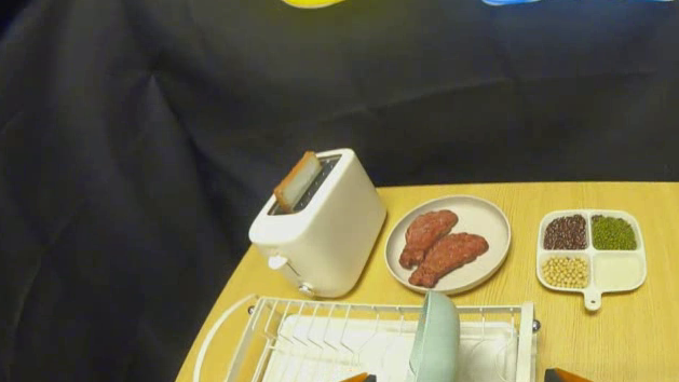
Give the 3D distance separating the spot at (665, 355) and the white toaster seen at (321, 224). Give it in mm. 486 mm.
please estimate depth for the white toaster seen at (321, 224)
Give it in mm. 495 mm.
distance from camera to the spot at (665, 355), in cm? 22.2 cm.
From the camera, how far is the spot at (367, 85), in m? 0.645 m.
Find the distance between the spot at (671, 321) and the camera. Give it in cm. 24.8 cm.
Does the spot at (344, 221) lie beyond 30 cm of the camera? Yes.
